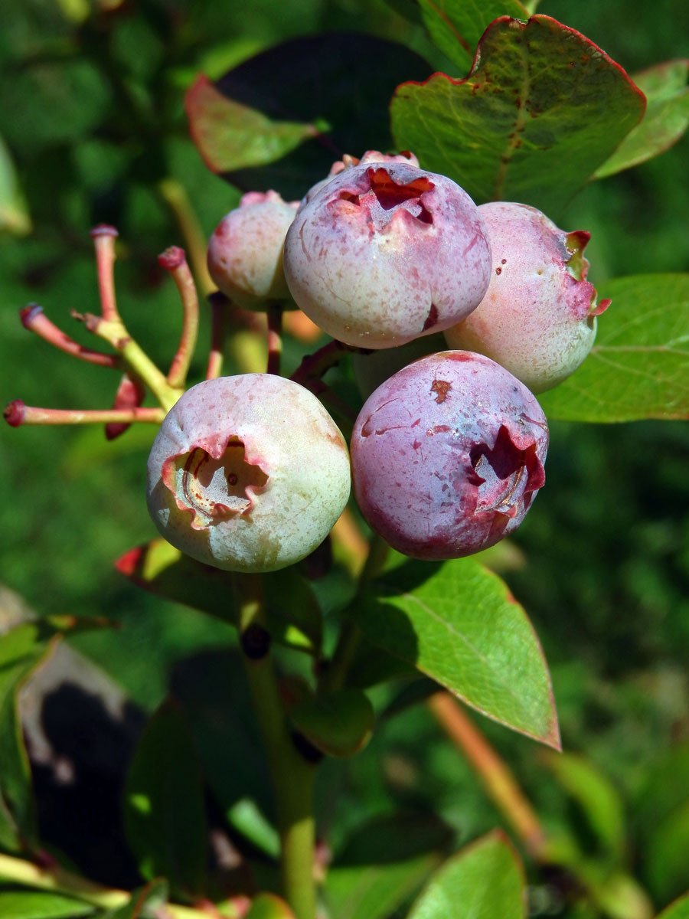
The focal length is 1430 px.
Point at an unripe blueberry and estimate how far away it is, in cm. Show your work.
Pixel: (386, 254)
Edges: (285, 267), (488, 243)
Size in the image = sqrt((488 - 285)^2 + (267 - 243)^2) = 204 px
Physical size: about 1.3 cm
Depth = focal length * physical size / size in the image = 1430 * 1.3 / 204 = 9.1 cm
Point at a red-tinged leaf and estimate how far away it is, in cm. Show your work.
Pixel: (522, 115)
Edges: (395, 138), (641, 93)
Size in the image = sqrt((641 - 395)^2 + (138 - 93)^2) = 250 px
Physical size: about 1.8 cm
Depth = focal length * physical size / size in the image = 1430 * 1.8 / 250 = 10.3 cm
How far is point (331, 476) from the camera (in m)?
0.092
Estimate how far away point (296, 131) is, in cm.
12.3
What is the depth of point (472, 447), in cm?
9.2
